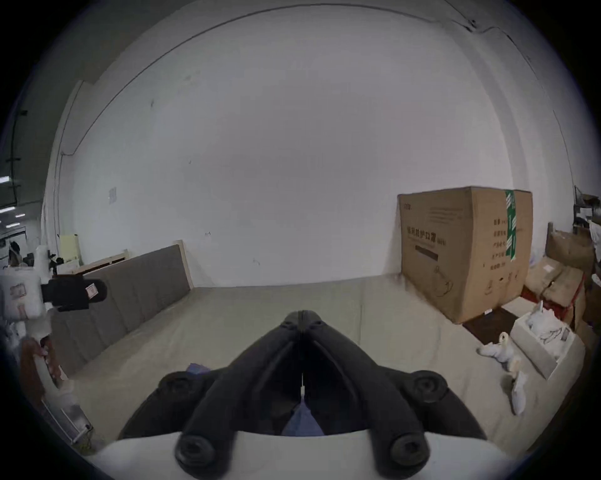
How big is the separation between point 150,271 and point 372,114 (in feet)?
5.49

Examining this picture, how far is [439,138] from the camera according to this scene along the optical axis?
82.6 centimetres

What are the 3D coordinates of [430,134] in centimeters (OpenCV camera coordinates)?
(86.6, -70.8, 83.2)

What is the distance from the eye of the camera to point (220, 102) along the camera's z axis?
948mm

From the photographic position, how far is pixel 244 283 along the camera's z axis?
1150mm

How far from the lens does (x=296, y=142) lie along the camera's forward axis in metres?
0.96

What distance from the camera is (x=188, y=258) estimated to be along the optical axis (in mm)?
1174

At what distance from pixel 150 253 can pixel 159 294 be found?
25.9cm

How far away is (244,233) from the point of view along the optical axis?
109.1cm

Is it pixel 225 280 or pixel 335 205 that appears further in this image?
pixel 225 280

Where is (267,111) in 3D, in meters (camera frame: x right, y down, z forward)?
(-0.210, -0.835, 0.938)

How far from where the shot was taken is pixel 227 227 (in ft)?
3.60

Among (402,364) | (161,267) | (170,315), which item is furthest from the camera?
(161,267)

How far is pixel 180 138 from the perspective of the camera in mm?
1022

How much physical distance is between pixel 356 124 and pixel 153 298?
1.61 m

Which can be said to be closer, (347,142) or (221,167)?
(347,142)

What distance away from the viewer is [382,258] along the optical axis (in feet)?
3.37

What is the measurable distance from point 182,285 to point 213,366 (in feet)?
2.81

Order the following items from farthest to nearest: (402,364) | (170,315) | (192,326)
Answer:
(170,315) > (192,326) > (402,364)

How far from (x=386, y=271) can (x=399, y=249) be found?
162 mm

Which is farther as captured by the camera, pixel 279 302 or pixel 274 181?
pixel 274 181

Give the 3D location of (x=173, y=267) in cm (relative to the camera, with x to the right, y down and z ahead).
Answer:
(-88.0, 18.7, 101.9)

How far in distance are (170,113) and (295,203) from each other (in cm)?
140.6
